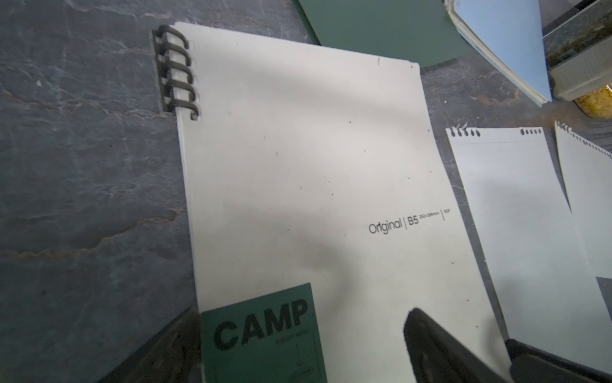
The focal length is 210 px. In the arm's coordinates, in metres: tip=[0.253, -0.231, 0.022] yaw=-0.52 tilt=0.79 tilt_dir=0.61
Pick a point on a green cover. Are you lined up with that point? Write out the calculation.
Green cover: at (260, 334)
Going straight down, the gripper lands at: (290, 304)
Offset right in the picture ~ -0.015 m
Offset up in the picture ~ -0.011 m
Picture right, in the arm's axes = (cos(yaw), sin(yaw)) = (cos(-0.52), sin(-0.52)) = (0.868, -0.497)
Picture up, in the arm's axes = (-sin(yaw), cos(yaw)) = (0.497, 0.868)
Move = offset right * picture right + offset up * picture up = -0.015 * (0.868, -0.497) + (-0.011) * (0.497, 0.868) = (-0.018, -0.002) m
Goal = tip + move = (0.253, -0.231) + (-0.018, -0.002) = (0.235, -0.233) m
Distance to move = sqrt((-0.018)**2 + (-0.002)**2) = 0.018 m
Lined up (within 0.02 m)? 0.018 < 0.02, so yes
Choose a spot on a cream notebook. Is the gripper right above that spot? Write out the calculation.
Cream notebook: at (326, 222)
Going straight down, the gripper lands at: (290, 304)
Offset right in the picture ~ 0.023 m
Offset up in the picture ~ 0.041 m
Picture right, in the arm's axes = (cos(yaw), sin(yaw)) = (cos(-0.52), sin(-0.52)) = (0.868, -0.497)
Picture up, in the arm's axes = (-sin(yaw), cos(yaw)) = (0.497, 0.868)
Move = offset right * picture right + offset up * picture up = 0.023 * (0.868, -0.497) + 0.041 * (0.497, 0.868) = (0.040, 0.024) m
Goal = tip + move = (0.253, -0.231) + (0.040, 0.024) = (0.293, -0.207) m
Distance to move = sqrt(0.040**2 + 0.024**2) = 0.047 m
Lined up (within 0.02 m)? 0.047 >= 0.02, so no
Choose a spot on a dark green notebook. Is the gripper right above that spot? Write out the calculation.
Dark green notebook: at (406, 29)
Going straight down, the gripper lands at: (290, 304)
Offset right in the picture ~ 0.117 m
Offset up in the picture ~ 0.219 m
Picture right, in the arm's axes = (cos(yaw), sin(yaw)) = (cos(-0.52), sin(-0.52)) = (0.868, -0.497)
Picture up, in the arm's axes = (-sin(yaw), cos(yaw)) = (0.497, 0.868)
Move = offset right * picture right + offset up * picture up = 0.117 * (0.868, -0.497) + 0.219 * (0.497, 0.868) = (0.210, 0.132) m
Goal = tip + move = (0.253, -0.231) + (0.210, 0.132) = (0.463, -0.099) m
Distance to move = sqrt(0.210**2 + 0.132**2) = 0.248 m
Lined up (within 0.02 m)? 0.248 >= 0.02, so no
